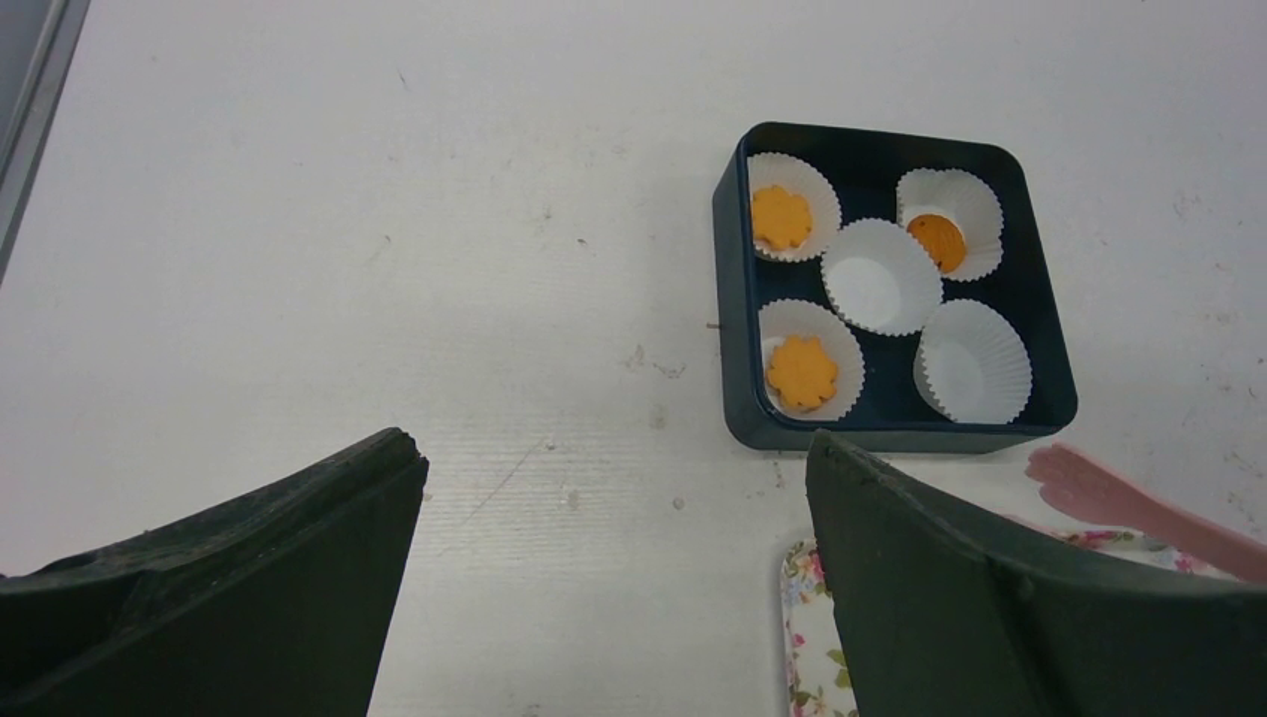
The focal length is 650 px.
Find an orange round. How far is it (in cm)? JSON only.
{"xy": [930, 227], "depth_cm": 43.5}
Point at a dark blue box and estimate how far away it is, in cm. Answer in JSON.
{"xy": [864, 157], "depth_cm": 41.3}
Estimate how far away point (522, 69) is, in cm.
43.8
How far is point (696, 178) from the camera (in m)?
0.430
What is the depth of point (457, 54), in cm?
43.5
